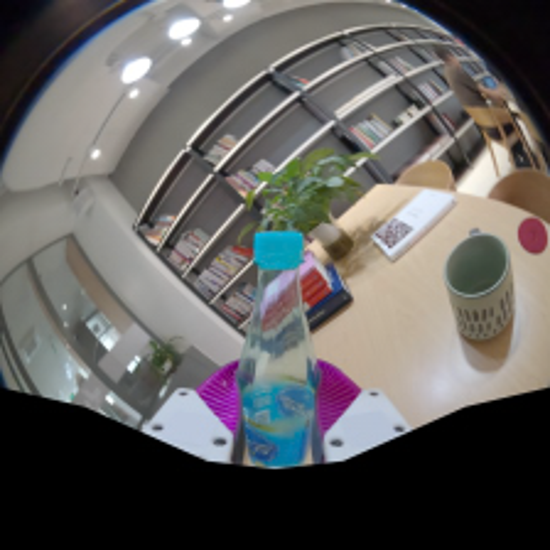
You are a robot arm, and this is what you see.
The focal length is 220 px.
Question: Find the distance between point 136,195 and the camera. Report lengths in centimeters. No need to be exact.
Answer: 213

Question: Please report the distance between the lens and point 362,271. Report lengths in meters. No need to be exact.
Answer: 0.51

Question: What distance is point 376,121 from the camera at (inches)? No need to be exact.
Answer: 56

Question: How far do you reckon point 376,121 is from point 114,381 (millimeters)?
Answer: 3753

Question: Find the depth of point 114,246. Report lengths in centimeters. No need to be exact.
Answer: 198

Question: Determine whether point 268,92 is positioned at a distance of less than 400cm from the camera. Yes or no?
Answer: Yes

